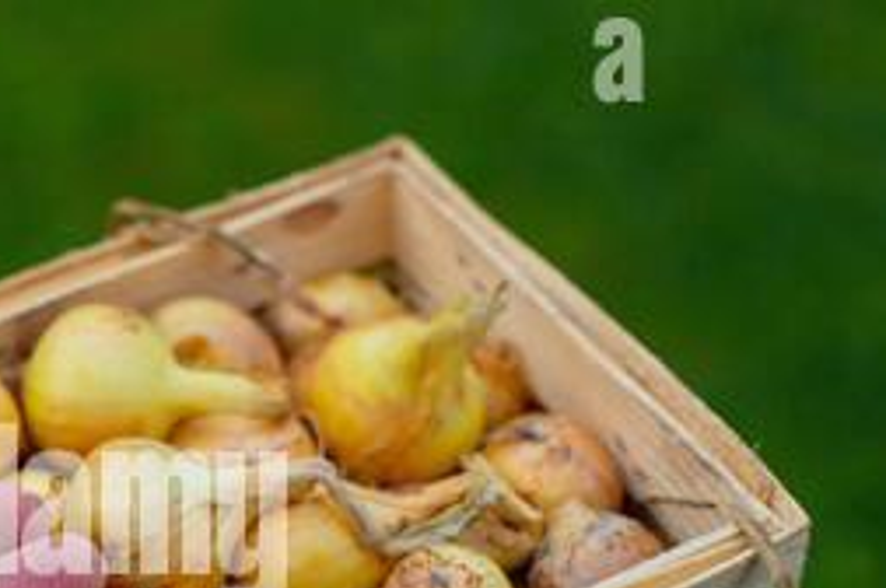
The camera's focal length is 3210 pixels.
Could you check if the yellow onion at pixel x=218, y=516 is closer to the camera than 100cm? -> yes
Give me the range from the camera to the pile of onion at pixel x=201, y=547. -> 76.0cm
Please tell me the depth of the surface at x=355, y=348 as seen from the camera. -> 80.8cm
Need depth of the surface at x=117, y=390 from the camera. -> 79.9cm
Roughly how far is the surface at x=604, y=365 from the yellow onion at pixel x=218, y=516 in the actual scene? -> 11.2cm
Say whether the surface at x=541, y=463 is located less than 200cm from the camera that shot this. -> yes
